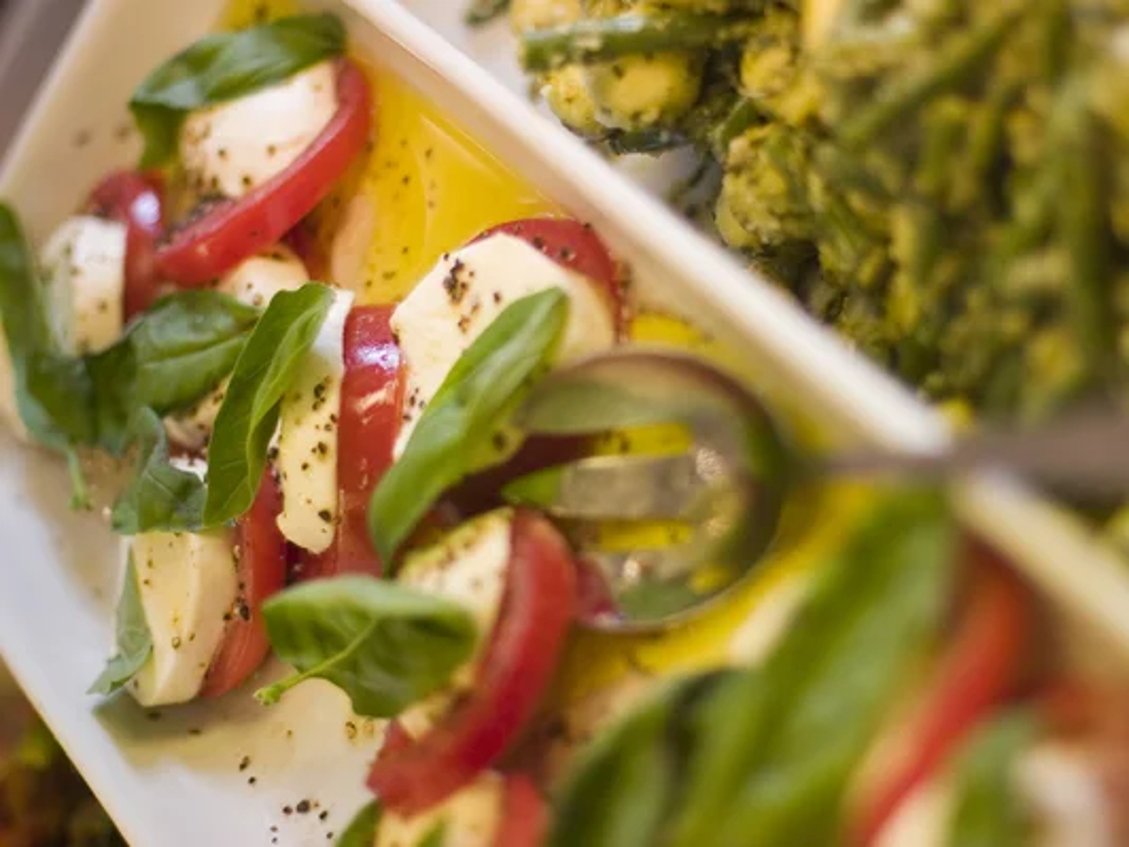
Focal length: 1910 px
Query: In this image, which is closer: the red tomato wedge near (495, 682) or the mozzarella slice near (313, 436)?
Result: The red tomato wedge.
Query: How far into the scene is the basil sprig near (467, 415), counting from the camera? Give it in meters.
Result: Roughly 0.321 m.
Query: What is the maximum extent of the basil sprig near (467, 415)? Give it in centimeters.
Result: Roughly 5.3 cm.
